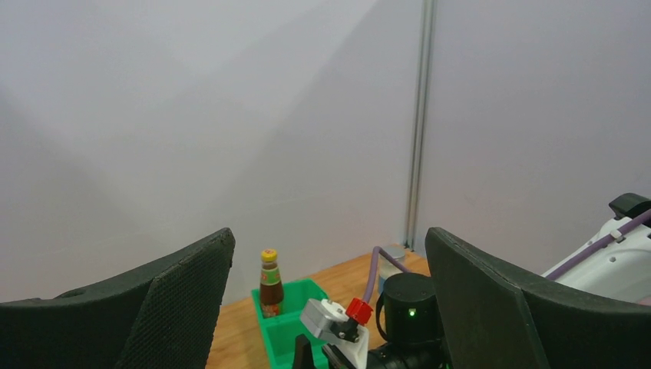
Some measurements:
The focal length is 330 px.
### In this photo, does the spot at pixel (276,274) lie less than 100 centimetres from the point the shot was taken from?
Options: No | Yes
Yes

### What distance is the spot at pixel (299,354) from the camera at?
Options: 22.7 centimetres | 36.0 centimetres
36.0 centimetres

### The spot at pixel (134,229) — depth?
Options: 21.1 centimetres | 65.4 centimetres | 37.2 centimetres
65.4 centimetres

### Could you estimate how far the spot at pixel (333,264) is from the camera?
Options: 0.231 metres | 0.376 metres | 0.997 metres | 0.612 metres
0.997 metres

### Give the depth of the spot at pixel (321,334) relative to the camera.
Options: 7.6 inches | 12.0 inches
12.0 inches

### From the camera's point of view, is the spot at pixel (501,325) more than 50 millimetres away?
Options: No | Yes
Yes

